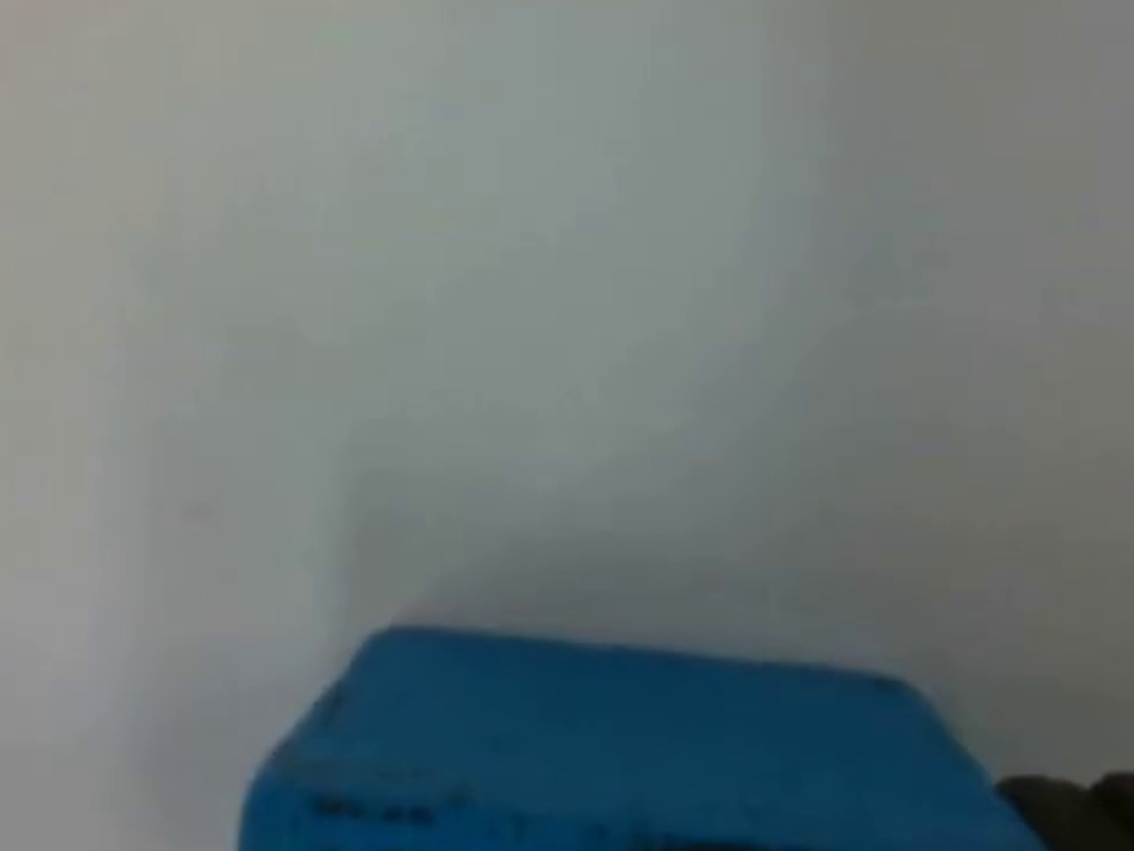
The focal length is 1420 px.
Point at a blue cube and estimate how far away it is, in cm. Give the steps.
Pixel: (644, 833)
Edges: (241, 821), (1020, 821)
Span in the image = 1020 - 241 = 779 px
Real span: about 5.3 cm
Distance = focal length * real span / span in the image = 1420 * 5.3 / 779 = 9.7 cm
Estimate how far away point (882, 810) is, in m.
0.098
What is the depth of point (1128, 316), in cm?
13.1
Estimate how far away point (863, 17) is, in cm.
13.1
